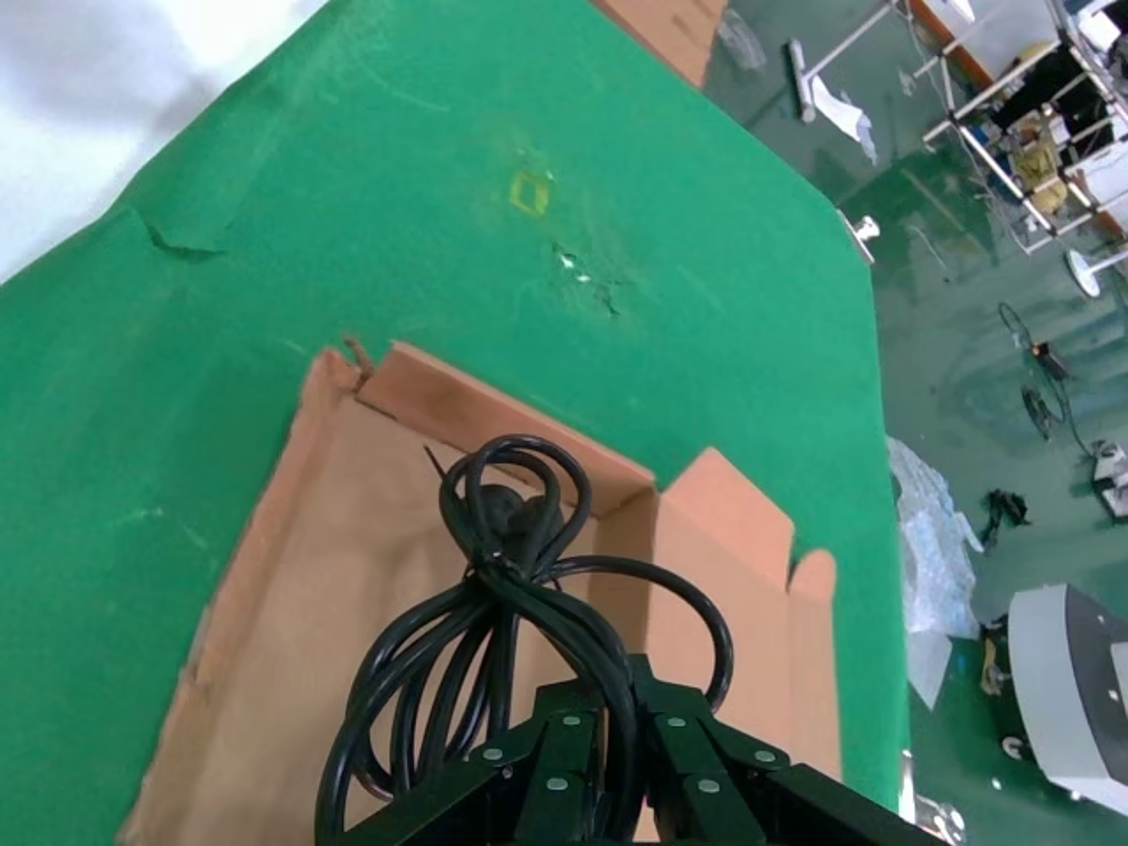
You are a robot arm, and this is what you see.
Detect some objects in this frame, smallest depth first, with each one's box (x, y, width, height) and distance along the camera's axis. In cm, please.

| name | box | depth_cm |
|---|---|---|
| open cardboard box | [120, 344, 719, 502] | 34.9 |
| white paper sheet | [0, 0, 324, 284] | 36.8 |
| white paper sheet | [906, 631, 48, 79] | 186.0 |
| clear plastic bag | [717, 7, 50, 63] | 283.2 |
| white paper sheet | [811, 76, 67, 88] | 314.8 |

